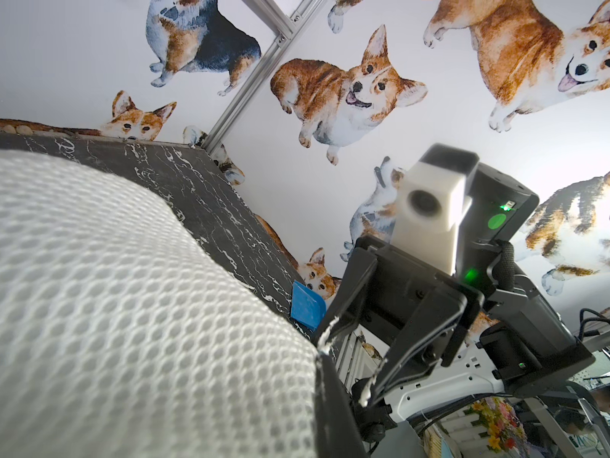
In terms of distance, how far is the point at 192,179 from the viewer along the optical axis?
0.699 meters

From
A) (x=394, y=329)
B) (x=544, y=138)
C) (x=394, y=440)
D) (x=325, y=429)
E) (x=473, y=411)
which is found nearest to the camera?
(x=325, y=429)

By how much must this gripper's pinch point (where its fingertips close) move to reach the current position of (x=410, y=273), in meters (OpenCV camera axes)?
(0.077, -0.017, 0.097)

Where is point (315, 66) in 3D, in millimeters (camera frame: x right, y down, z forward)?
(32, -425, 704)

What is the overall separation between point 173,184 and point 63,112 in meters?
0.219

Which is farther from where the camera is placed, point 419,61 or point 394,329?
point 419,61

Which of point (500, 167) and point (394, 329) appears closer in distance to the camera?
point (394, 329)

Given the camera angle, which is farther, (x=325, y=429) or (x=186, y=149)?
(x=186, y=149)

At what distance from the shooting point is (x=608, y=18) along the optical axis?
0.481 meters

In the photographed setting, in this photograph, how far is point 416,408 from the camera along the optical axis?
471 mm

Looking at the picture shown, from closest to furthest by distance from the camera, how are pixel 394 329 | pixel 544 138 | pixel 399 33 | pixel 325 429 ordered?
pixel 325 429 < pixel 394 329 < pixel 544 138 < pixel 399 33

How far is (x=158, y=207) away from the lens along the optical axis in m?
0.101

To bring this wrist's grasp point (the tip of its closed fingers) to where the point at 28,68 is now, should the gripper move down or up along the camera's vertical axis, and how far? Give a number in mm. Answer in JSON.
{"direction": "up", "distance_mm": 283}

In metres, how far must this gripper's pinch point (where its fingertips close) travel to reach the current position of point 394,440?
0.760

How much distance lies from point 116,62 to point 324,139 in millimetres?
482

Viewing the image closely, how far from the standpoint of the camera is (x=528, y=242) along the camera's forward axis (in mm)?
601

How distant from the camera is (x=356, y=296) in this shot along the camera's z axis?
0.641 ft

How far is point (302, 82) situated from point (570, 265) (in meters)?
0.803

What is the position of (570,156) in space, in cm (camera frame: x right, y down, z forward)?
(59.2, -15.1, 54.0)

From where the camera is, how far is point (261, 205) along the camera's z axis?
2.809ft

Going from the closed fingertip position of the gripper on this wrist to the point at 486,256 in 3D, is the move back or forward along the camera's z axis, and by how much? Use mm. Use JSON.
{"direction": "forward", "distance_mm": 179}

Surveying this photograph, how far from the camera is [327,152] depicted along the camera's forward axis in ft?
2.434

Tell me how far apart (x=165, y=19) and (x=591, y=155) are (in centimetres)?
91.3

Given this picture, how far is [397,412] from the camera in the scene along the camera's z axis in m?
0.464

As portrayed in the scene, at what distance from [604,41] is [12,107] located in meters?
1.108

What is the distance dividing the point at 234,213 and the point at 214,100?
1.009 feet

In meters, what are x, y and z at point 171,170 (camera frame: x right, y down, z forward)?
(-0.335, -0.138, 0.659)
